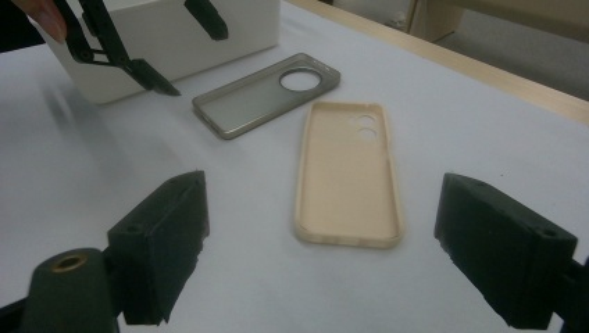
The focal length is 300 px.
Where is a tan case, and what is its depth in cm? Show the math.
Position in the image: (352, 172)
Opposite edges: (299, 173), (395, 176)
Apparent size = sqrt((395 - 299)^2 + (176 - 173)^2) = 96 px
True size ≈ 8.3 cm
Distance = focal length * true size / apparent size = 300 * 8.3 / 96 = 25.9 cm
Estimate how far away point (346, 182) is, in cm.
26.1
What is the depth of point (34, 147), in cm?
29.8
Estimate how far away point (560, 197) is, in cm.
24.4
